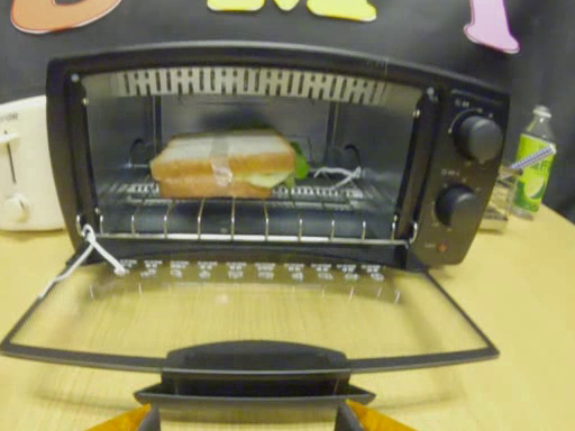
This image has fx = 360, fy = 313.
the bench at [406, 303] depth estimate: Not in this picture
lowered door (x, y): [248, 329]
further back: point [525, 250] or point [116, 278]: Point [525, 250]
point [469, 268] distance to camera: 335 mm
